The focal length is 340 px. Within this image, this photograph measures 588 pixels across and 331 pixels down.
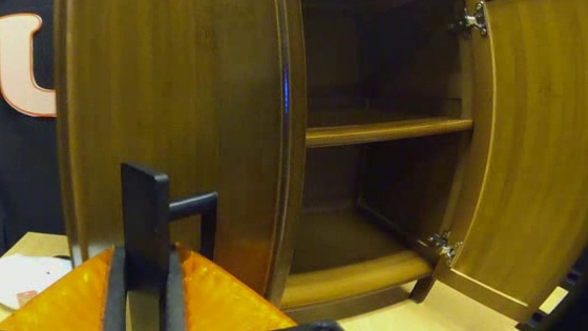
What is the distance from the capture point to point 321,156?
81.3cm

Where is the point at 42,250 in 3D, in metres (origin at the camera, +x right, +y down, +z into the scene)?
(-0.562, 0.274, 0.628)

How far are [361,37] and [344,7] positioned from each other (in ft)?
0.34

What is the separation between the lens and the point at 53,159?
28.61 inches

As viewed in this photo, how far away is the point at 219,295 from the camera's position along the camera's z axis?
0.10m

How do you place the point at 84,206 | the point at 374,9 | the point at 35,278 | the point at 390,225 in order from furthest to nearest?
1. the point at 390,225
2. the point at 374,9
3. the point at 35,278
4. the point at 84,206

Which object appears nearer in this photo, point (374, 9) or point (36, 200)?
point (374, 9)

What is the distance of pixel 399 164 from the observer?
71.2 centimetres

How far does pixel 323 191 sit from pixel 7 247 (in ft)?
3.23

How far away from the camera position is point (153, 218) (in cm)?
10.8

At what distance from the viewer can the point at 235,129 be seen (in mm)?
142

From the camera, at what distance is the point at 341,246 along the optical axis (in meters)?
0.68

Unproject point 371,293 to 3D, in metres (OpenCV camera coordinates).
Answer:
(0.150, 0.239, 0.520)

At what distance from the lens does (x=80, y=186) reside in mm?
304

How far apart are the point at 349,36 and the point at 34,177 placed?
94.5 cm

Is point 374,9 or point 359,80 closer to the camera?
point 374,9

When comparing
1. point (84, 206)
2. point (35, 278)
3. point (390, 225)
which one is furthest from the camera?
point (390, 225)

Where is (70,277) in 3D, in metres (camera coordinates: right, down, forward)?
(-0.072, 0.051, 0.096)

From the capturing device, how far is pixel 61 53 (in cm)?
26.2

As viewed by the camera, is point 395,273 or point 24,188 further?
point 24,188

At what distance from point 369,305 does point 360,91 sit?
1.744 feet

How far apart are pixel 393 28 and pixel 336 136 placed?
0.40m
